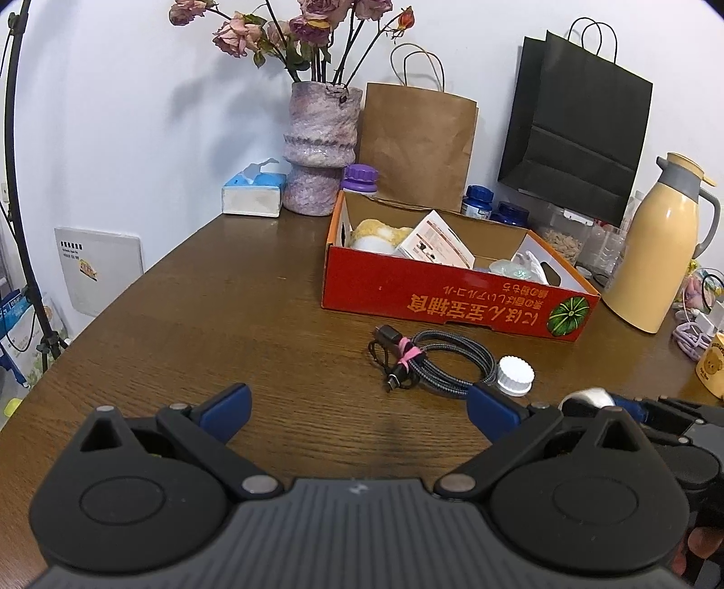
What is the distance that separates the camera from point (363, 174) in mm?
545

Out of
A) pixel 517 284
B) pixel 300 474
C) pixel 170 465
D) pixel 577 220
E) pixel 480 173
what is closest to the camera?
pixel 170 465

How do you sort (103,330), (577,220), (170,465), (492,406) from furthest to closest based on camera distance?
(577,220), (103,330), (492,406), (170,465)

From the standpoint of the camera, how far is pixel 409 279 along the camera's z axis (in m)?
0.328

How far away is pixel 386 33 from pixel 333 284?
54.3 cm

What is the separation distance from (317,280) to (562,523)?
378 millimetres

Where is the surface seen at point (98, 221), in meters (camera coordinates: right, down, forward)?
(-0.774, -0.239, 0.760)

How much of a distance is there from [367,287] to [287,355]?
10.5cm

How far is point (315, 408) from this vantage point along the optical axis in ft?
0.790

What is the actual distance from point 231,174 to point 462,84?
1.741 ft

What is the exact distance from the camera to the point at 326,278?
33.1cm

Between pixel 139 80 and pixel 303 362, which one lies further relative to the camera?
pixel 139 80

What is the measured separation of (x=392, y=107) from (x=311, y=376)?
50.2cm

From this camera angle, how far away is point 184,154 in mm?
662

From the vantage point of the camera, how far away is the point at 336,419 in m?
0.235

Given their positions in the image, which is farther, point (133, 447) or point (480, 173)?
point (480, 173)

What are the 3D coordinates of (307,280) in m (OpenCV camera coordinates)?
(-0.063, -0.026, 0.400)

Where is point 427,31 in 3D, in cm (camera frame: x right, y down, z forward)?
(13.2, -53.0, 49.4)

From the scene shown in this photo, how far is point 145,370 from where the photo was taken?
23.5 centimetres

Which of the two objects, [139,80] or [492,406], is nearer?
[492,406]

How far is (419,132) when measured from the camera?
0.545 metres

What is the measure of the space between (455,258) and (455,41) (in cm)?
46.9

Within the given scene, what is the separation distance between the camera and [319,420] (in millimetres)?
231
